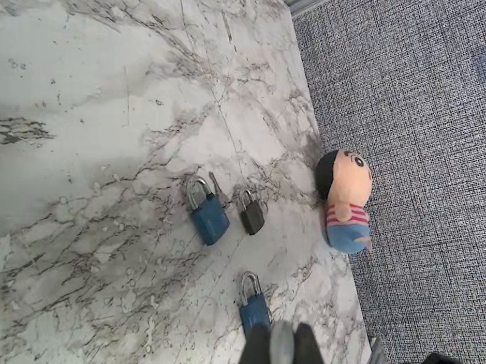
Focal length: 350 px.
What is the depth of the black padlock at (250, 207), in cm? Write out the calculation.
True size ≈ 5.2 cm
Opposite edges: (246, 189), (256, 233)
Size in pixels = √((256 - 246)² + (233 - 189)²) = 45 px
Depth = focal length × true size / size in pixels = 350 × 5.2 / 45 = 40.4 cm
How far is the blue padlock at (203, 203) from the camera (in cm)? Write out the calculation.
True size ≈ 6.4 cm
Opposite edges: (192, 176), (218, 238)
Size in pixels = √((218 - 192)² + (238 - 176)²) = 67 px
Depth = focal length × true size / size in pixels = 350 × 6.4 / 67 = 33.4 cm
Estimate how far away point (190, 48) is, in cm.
40.8
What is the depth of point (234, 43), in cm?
50.7
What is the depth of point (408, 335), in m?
0.710
